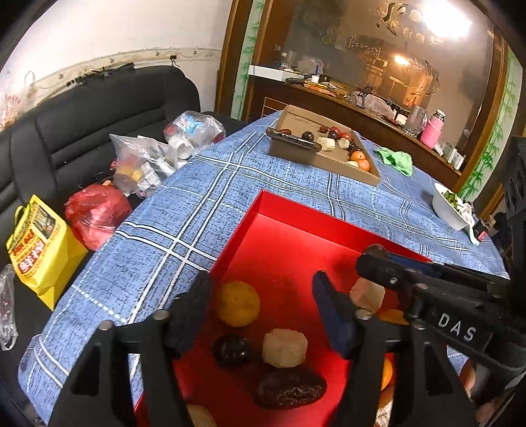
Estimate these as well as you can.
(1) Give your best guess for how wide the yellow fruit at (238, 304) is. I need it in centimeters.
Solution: About 3.1cm.
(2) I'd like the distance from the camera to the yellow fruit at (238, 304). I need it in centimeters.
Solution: About 12.6cm.
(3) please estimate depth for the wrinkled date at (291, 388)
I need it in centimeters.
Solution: About 8.9cm.
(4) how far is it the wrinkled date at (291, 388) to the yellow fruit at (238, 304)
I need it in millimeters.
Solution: About 66mm.
